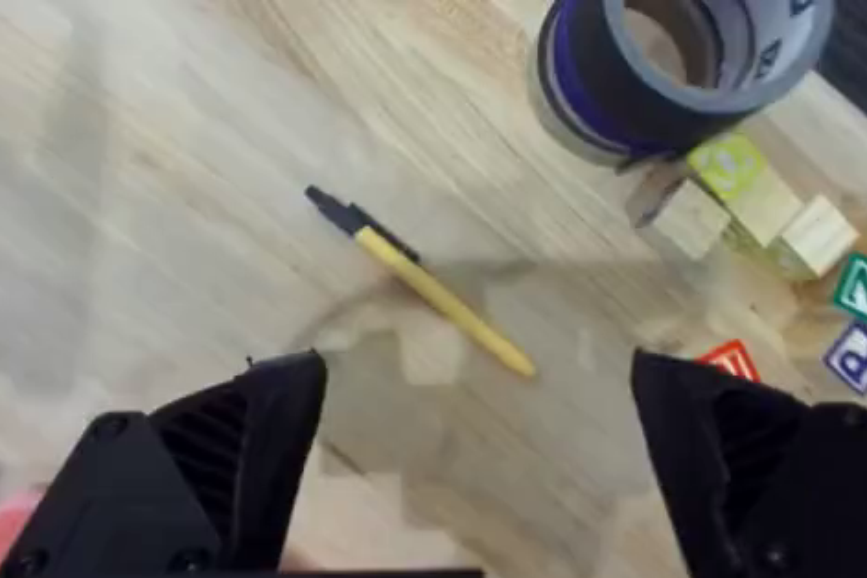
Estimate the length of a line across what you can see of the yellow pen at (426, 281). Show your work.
True size ≈ 14.4 cm
Edge pixels: (312, 186), (534, 371)
Apparent size = √((534 - 312)² + (371 - 186)²) = 289 px
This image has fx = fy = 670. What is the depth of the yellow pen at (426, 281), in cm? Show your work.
Distance from the camera = focal length × true size / apparent size = 670 × 14.4 / 289 = 33.4 cm
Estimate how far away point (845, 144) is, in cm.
36.7
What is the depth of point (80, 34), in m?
0.329
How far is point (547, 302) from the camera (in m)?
0.350
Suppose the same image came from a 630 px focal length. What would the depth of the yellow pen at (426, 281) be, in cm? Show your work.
Distance from the camera = focal length × true size / apparent size = 630 × 14.4 / 289 = 31.4 cm
